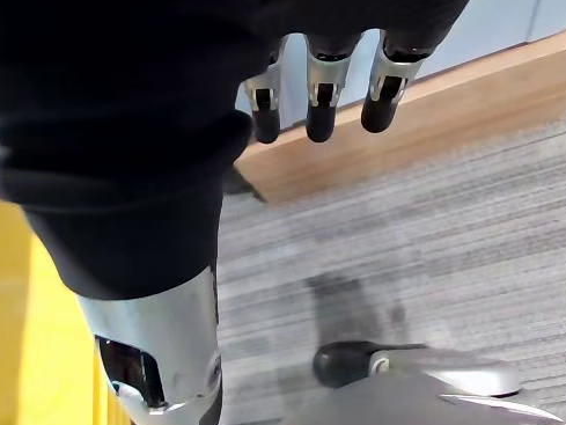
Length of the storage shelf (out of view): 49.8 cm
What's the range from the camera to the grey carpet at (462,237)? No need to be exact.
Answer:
It's roughly 0.55 m from the lens.
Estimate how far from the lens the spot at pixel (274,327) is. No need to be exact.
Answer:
Maybe 0.59 m.
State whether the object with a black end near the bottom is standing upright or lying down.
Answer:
lying down
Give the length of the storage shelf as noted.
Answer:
49.8 cm
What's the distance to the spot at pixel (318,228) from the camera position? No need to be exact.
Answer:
I'd say 0.62 m.
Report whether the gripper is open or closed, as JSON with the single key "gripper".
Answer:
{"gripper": "open"}
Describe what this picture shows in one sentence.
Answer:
A black and silver robotic hand reaches over a grey streaked surface with a wooden edge, where an object with a black end and a pale body lies near the bottom, and something yellow is at the left.
